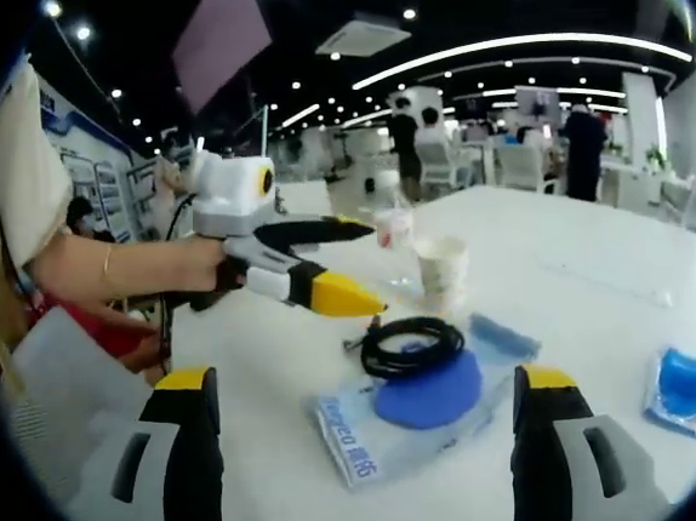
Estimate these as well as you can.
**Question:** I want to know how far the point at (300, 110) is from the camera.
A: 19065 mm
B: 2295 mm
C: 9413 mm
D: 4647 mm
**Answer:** D: 4647 mm

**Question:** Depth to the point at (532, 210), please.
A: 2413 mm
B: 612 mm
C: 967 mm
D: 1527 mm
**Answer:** B: 612 mm

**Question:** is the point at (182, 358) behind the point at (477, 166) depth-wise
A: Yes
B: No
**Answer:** B: No

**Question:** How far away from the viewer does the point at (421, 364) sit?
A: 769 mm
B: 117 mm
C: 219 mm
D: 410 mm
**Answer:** C: 219 mm

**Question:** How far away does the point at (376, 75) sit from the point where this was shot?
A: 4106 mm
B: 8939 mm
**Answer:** A: 4106 mm

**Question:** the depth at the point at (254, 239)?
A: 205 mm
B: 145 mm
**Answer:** A: 205 mm

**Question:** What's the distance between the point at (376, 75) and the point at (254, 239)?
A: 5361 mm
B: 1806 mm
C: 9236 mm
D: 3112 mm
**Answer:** A: 5361 mm

